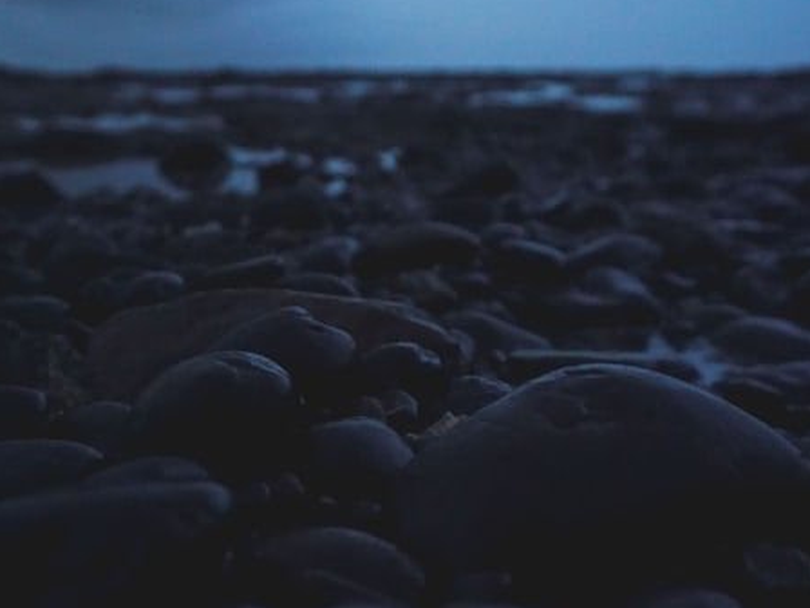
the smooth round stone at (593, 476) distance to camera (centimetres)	55.6
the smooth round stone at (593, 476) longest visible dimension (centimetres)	22.0
